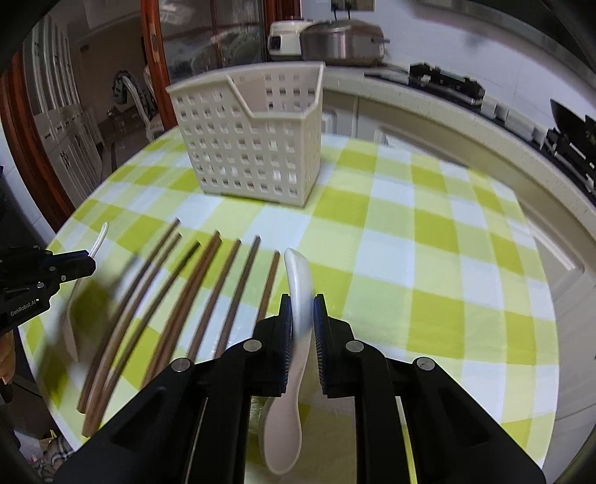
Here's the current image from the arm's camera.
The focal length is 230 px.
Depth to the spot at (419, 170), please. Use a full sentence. From the viewpoint of this photo, the spot at (419, 170) is 0.311 meters away.
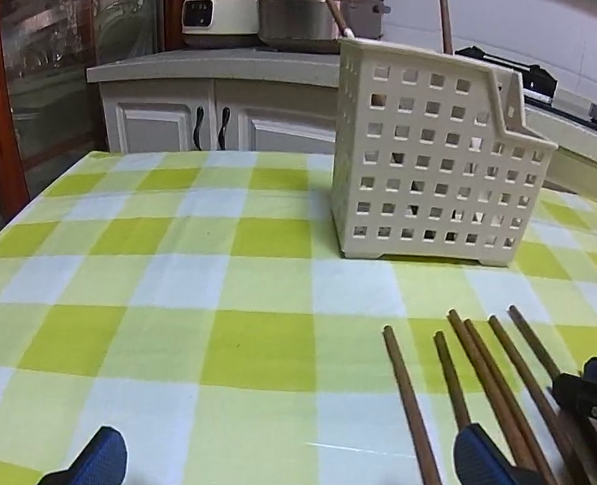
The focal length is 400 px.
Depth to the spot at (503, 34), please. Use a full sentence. From the viewpoint of this photo, the spot at (503, 34) is 0.911 meters away.
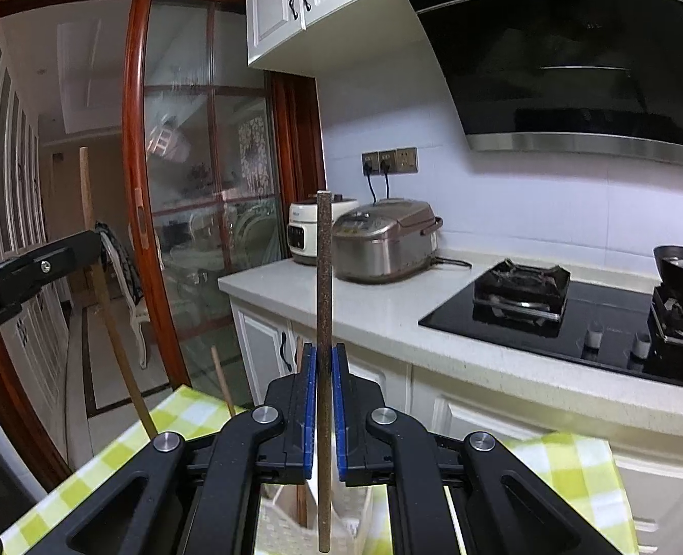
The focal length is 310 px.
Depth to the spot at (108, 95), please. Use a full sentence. From the viewpoint of this photo, the spot at (108, 95) is 2.713 meters away.
